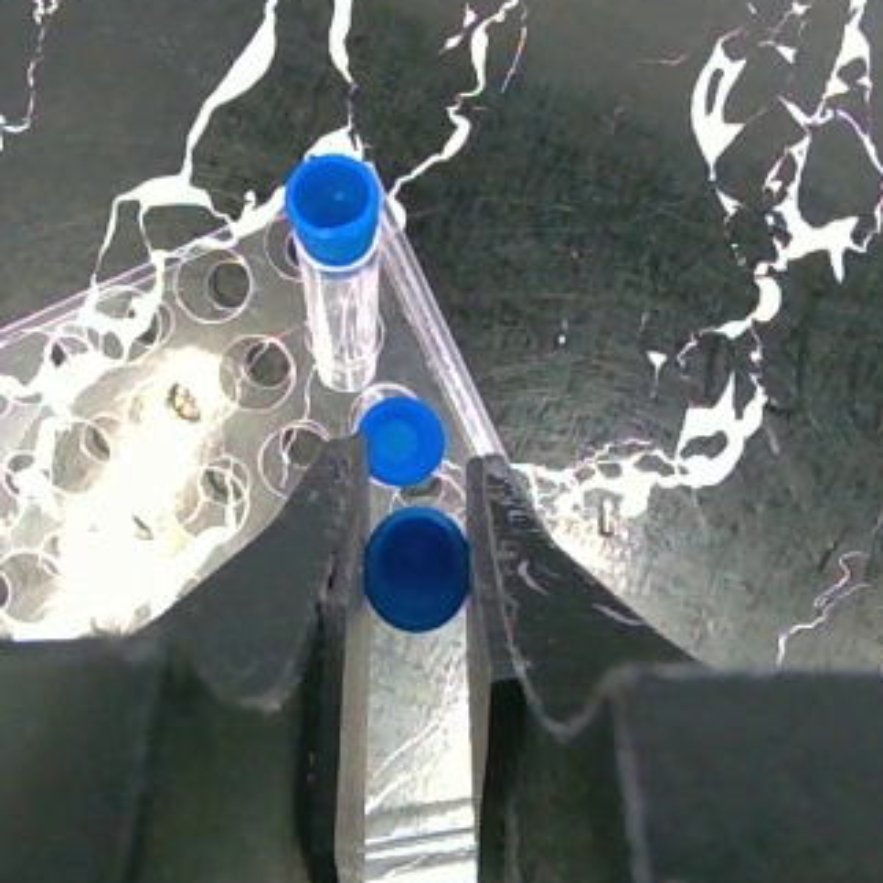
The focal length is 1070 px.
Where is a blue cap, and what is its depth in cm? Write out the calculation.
Pixel: (418, 552)
Opposite edges: (416, 508), (416, 632)
Apparent size = 632 - 508 = 124 px
True size ≈ 1.5 cm
Depth = focal length * true size / apparent size = 1070 * 1.5 / 124 = 12.9 cm
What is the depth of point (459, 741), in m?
0.24
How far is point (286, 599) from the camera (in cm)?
9.2
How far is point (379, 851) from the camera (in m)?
0.24
